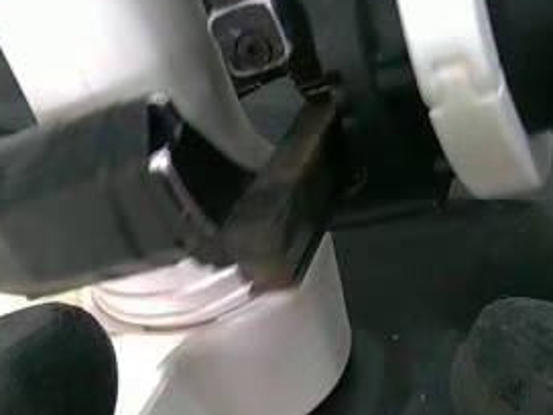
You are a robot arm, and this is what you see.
direct distance the spot at (x=332, y=135)–the spot at (x=165, y=23) (metres) = 0.03
3D dist the spot at (x=224, y=344) to the spot at (x=450, y=106) (metres) = 0.08
Euclidean distance the spot at (x=143, y=407) to the spot at (x=525, y=86) (metres) = 0.09
distant one of the spot at (x=224, y=344), the spot at (x=393, y=125) = spot at (x=224, y=344)
